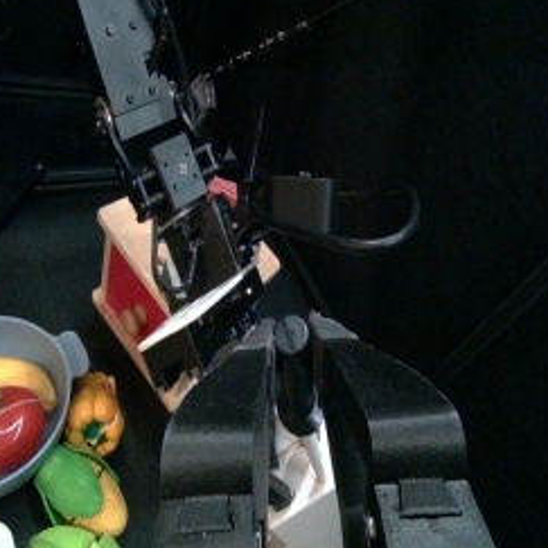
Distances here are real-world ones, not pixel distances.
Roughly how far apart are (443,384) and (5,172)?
1.908 feet

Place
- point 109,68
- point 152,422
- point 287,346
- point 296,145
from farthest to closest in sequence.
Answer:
point 296,145
point 152,422
point 109,68
point 287,346

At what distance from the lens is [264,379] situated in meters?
0.092

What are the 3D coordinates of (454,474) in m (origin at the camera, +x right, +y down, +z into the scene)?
(0.037, 0.031, 0.071)

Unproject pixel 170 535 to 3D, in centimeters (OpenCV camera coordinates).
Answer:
(-2.0, 3.8, 6.7)

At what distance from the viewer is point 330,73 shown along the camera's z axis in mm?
492

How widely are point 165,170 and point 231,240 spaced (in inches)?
2.32

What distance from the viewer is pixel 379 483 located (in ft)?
0.232

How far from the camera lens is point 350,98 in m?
0.480

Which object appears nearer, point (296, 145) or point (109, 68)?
point (109, 68)

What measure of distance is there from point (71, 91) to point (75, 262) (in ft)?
0.773

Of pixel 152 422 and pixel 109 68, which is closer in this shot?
pixel 109 68

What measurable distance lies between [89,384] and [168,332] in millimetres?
165

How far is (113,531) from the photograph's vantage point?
293 millimetres

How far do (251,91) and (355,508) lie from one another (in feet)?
1.868

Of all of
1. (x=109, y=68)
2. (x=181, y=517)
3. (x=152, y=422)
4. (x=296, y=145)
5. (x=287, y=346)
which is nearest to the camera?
(x=181, y=517)

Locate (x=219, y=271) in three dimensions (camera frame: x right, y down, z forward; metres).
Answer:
(-0.040, -0.001, 0.265)

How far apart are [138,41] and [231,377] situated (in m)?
0.225

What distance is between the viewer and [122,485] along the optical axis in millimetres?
332

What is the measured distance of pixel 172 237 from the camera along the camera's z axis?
274 millimetres

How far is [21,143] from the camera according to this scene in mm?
460

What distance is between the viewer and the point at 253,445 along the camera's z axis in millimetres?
71

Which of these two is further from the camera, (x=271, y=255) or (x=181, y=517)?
(x=271, y=255)
